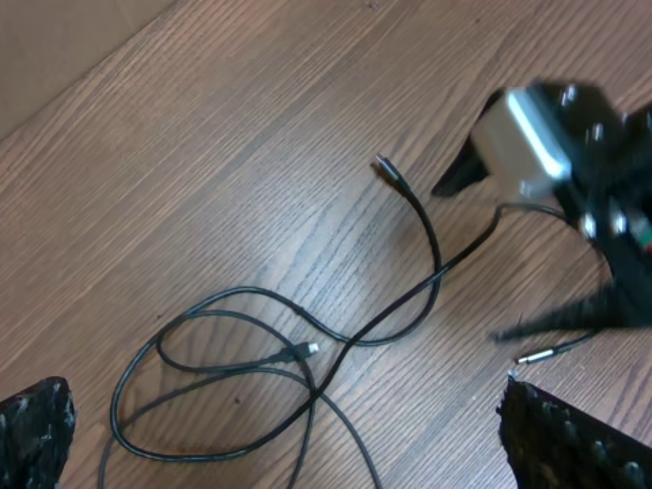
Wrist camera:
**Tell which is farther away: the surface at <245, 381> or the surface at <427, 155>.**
That would be the surface at <427, 155>.

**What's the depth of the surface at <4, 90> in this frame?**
35.6 cm or so.

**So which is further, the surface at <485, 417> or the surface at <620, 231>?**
The surface at <485, 417> sits farther back.

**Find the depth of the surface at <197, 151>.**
The depth is 40.2 cm.

